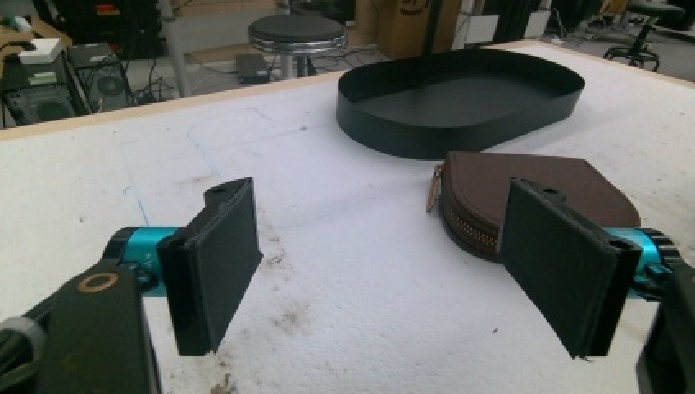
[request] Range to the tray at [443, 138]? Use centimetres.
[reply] Around 29.0 centimetres.
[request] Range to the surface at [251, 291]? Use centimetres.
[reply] Around 18.7 centimetres.
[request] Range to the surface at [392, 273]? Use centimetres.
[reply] Around 20.3 centimetres.
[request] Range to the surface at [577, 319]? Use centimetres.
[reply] Around 7.2 centimetres.
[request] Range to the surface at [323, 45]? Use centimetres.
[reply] Around 109.6 centimetres.
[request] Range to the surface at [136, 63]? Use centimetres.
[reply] Around 204.4 centimetres.
